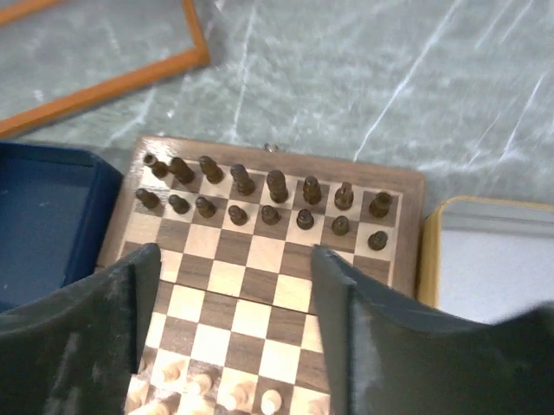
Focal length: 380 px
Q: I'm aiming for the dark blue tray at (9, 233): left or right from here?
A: left
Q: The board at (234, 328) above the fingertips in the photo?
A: no
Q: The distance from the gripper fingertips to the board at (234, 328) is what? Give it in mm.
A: approx. 200 millimeters
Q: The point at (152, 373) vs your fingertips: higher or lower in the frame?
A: lower
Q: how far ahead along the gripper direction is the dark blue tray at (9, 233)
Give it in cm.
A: approx. 16.4 centimeters
